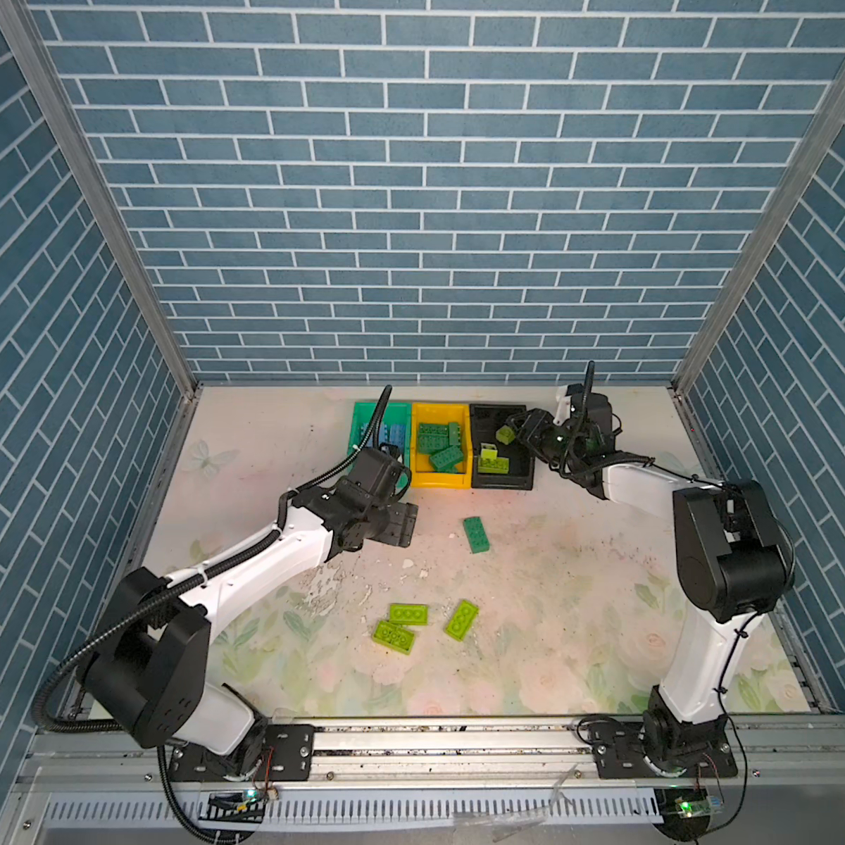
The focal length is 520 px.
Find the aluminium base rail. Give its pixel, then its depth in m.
(378, 781), 0.741 m
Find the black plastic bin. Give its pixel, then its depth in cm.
(489, 420), 115.6 cm
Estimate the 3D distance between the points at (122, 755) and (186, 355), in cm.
79.6
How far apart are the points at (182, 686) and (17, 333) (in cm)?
58.6
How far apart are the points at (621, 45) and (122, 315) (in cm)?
96.6
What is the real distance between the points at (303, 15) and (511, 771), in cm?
110.9
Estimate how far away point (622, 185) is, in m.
0.908
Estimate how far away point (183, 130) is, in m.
0.839
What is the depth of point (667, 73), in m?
0.778
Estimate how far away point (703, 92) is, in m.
0.798
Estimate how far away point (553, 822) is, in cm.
70.5
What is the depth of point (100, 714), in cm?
79.3
